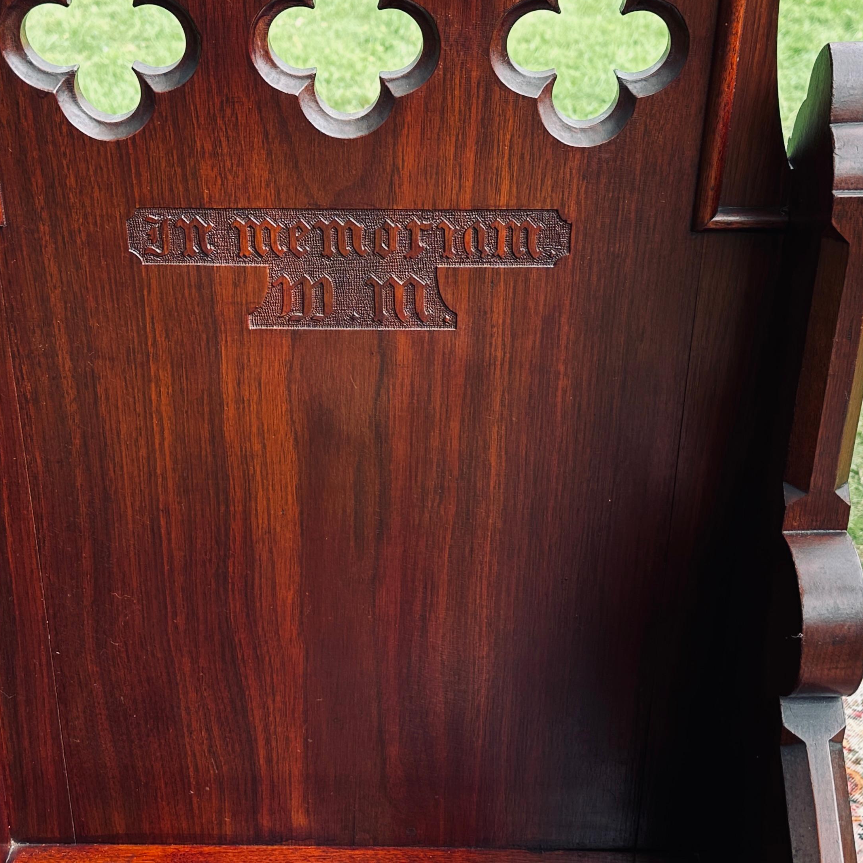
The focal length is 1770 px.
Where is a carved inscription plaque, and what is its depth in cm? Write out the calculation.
Position in the image: (352, 257)
Edges: (131, 247), (566, 254)
Size in the image = √((566 - 131)² + (254 - 247)²) = 435 px
Physical size ≈ 26.4 cm
Depth = focal length × physical size / size in the image = 1770 × 26.4 / 435 = 107.4 cm
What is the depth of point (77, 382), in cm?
111.2
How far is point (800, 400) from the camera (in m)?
1.045
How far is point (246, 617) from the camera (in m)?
1.171
